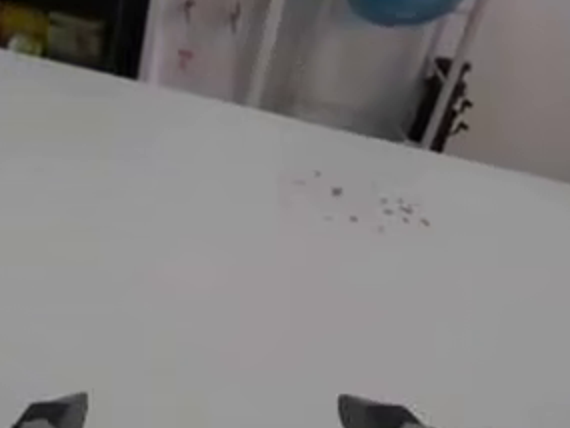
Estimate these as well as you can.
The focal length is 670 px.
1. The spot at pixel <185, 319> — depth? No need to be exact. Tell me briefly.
It's about 34 centimetres away.
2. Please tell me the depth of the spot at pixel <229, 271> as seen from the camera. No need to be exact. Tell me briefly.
The depth is 39 centimetres.
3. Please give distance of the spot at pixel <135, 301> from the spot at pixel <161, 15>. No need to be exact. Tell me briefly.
~127 centimetres
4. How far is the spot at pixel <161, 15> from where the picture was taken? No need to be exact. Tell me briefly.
149 centimetres, roughly.
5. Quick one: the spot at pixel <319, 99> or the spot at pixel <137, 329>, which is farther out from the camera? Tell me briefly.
I think the spot at pixel <319, 99>.
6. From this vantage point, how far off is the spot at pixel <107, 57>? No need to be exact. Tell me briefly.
Approximately 176 centimetres.
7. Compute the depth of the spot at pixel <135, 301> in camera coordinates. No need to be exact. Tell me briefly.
That's 34 centimetres.
